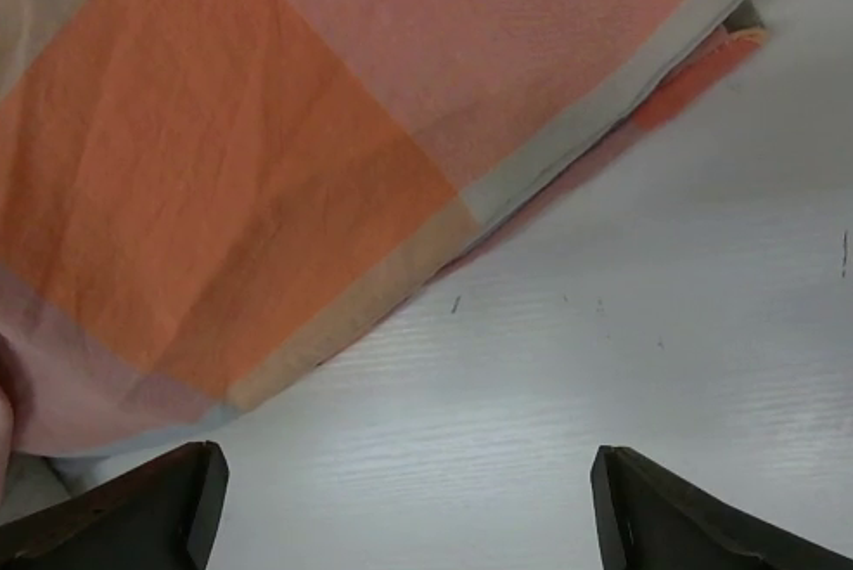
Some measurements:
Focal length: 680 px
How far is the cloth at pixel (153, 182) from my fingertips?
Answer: around 4.2in
